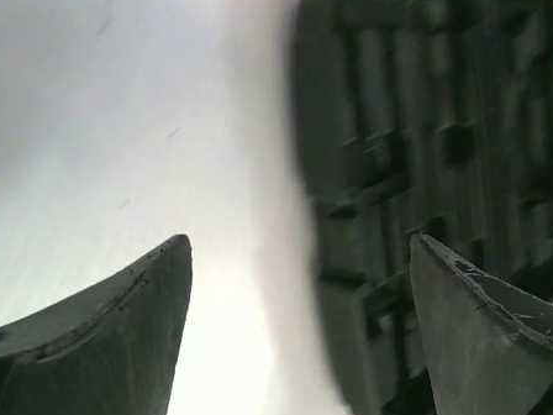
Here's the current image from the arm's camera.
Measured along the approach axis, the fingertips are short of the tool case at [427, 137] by 11.5 cm.
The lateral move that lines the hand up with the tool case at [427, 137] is 7.1 cm to the right.
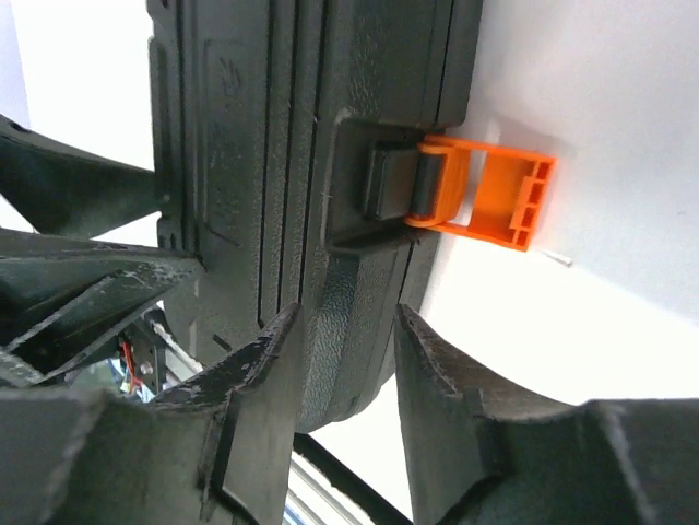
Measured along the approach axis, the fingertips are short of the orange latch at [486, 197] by 4.4 cm.
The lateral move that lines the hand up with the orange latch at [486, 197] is 5.5 cm to the right.
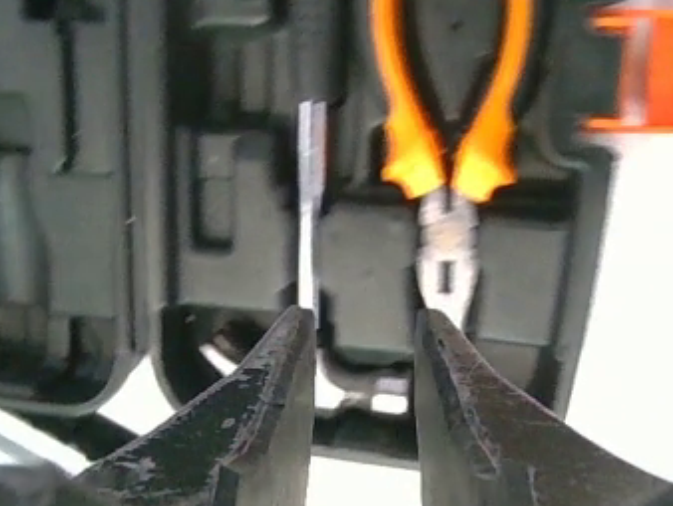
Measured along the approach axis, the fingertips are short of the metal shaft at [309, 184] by 8.8 cm.
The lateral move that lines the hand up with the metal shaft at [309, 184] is 1.8 cm to the left.
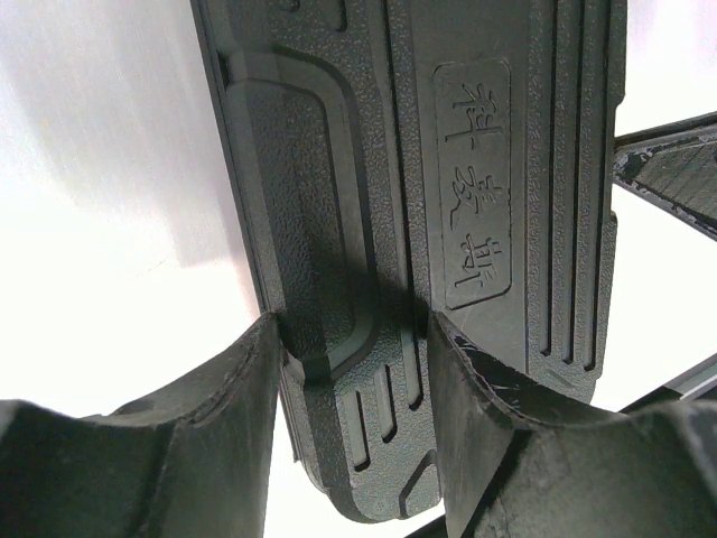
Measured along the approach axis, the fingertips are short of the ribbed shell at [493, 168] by 3.2 cm.
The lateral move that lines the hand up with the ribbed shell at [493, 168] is 4.4 cm to the right.
